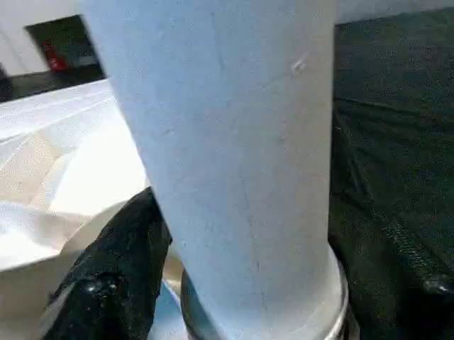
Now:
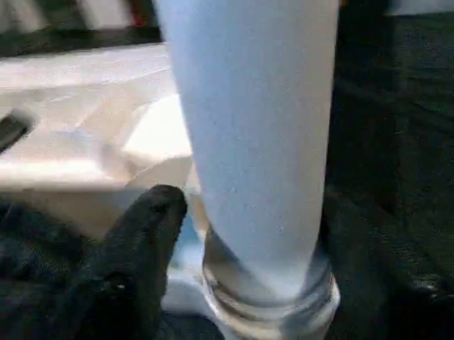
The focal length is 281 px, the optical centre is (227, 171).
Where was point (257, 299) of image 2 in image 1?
out of view
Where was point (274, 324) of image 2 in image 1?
out of view
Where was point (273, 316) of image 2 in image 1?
out of view
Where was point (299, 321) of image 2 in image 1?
out of view
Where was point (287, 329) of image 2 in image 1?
out of view
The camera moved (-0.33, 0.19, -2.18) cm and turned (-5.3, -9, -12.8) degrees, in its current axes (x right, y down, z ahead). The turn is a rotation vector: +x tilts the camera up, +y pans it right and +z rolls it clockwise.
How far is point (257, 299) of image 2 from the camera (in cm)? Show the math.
Same point in image 1: out of view, so can't triangulate
Estimated depth ≈ 7.9 cm
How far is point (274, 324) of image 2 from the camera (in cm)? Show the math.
Same point in image 1: out of view, so can't triangulate
Estimated depth ≈ 7.8 cm
